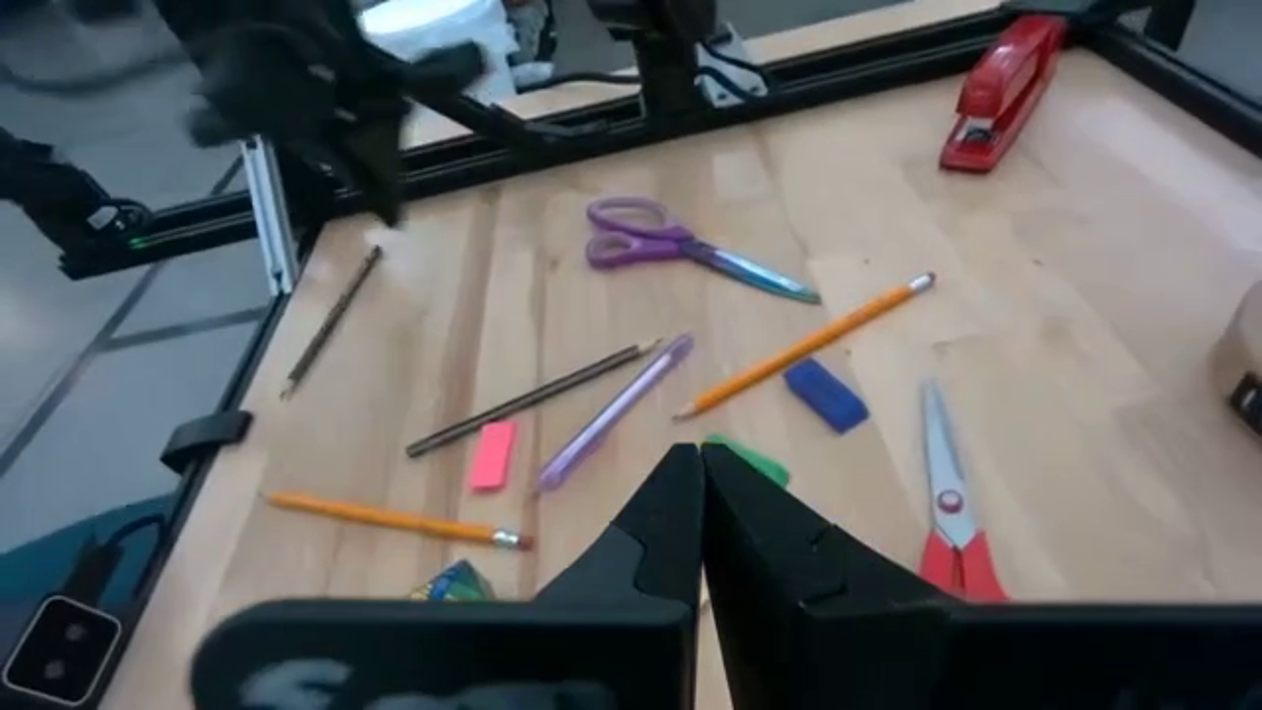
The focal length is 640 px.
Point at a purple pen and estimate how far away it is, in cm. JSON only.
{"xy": [572, 454], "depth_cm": 36.0}
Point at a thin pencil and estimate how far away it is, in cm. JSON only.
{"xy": [896, 296], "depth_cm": 39.2}
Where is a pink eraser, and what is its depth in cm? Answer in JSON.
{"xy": [488, 474], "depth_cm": 36.3}
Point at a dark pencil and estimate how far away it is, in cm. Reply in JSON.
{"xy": [628, 354], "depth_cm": 40.9}
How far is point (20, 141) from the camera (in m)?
0.549
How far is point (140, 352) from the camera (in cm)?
205.9
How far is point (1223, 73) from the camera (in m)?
0.457
